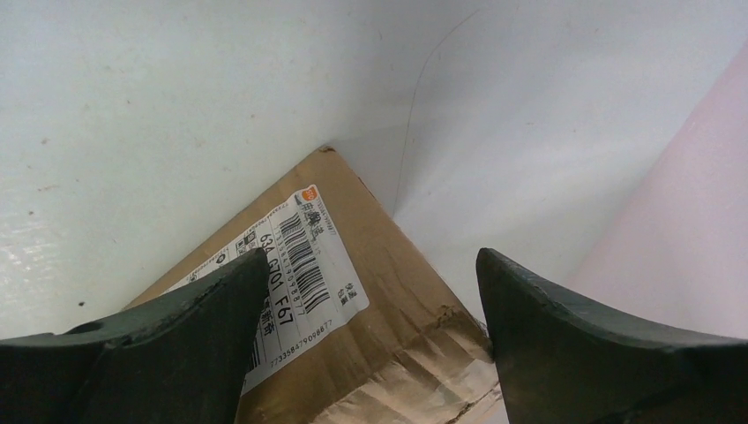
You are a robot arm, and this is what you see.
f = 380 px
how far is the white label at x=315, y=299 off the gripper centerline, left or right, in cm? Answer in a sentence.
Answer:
In the left-right direction, the white label at x=315, y=299 is displaced from the claw by 1.9 cm to the left.
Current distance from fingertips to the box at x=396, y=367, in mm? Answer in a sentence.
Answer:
The gap from the gripper tips to the box at x=396, y=367 is around 48 mm.
